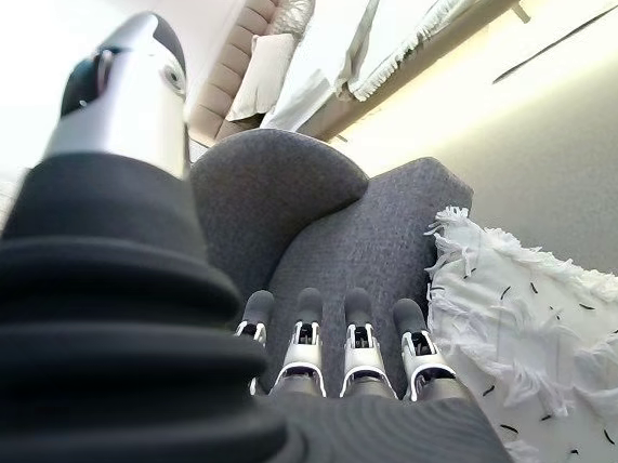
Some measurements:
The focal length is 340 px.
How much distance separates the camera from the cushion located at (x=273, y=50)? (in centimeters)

Close to 218.8 cm.

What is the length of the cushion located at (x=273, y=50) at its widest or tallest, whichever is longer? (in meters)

About 0.540 m.

